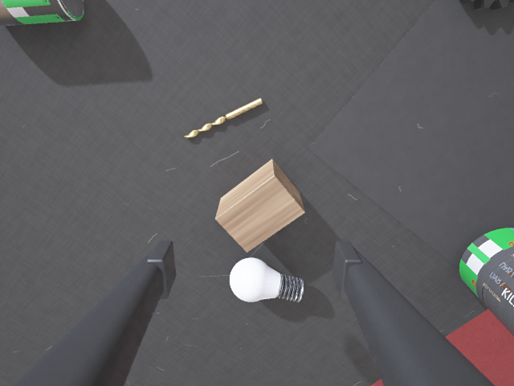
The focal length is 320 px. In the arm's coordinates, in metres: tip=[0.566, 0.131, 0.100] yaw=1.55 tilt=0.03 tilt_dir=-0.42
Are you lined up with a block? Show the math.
Block: at (259, 207)
Spot straight below the gripper: (255, 206)
Offset right in the picture ~ 0.002 m
Offset up in the picture ~ 0.000 m
Picture right, in the arm's axes = (cos(yaw), sin(yaw)) = (cos(1.55), sin(1.55)) = (0.021, 1.000)
Picture up, in the arm's axes = (-sin(yaw), cos(yaw)) = (-1.000, 0.021)
Move = offset right * picture right + offset up * picture up = 0.002 * (0.021, 1.000) + 0.000 * (-1.000, 0.021) = (0.000, 0.002) m
Target = tip + move = (0.566, 0.131) + (0.000, 0.002) = (0.566, 0.133) m
Length of the move = sqrt(0.000**2 + 0.002**2) = 0.002 m
Lined up (within 0.02 m)? 0.002 < 0.02, so yes
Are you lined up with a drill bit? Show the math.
Drill bit: at (227, 117)
Spot straight below the gripper: (255, 206)
Offset right in the picture ~ -0.017 m
Offset up in the picture ~ 0.046 m
Picture right, in the arm's axes = (cos(yaw), sin(yaw)) = (cos(1.55), sin(1.55)) = (0.021, 1.000)
Picture up, in the arm's axes = (-sin(yaw), cos(yaw)) = (-1.000, 0.021)
Move = offset right * picture right + offset up * picture up = -0.017 * (0.021, 1.000) + 0.046 * (-1.000, 0.021) = (-0.046, -0.016) m
Target = tip + move = (0.566, 0.131) + (-0.046, -0.016) = (0.520, 0.115) m
Length of the move = sqrt((-0.046)**2 + (-0.016)**2) = 0.049 m
Lined up (within 0.02 m)? 0.049 >= 0.02, so no
